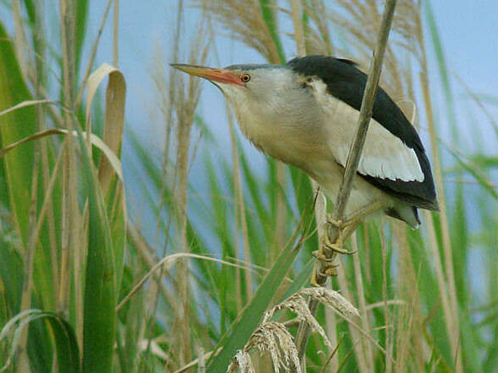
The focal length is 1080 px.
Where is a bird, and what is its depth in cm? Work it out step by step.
Pixel: (325, 133)
Edges: (171, 65), (436, 206)
Apparent span = √((436 − 171)² + (206 − 65)²) = 300 px
Physical span ≈ 28.0 cm
Distance = focal length × physical span / apparent span = 1080 × 28.0 / 300 = 100.8 cm
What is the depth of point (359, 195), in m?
1.032
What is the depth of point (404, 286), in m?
0.980
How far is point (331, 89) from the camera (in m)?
1.005
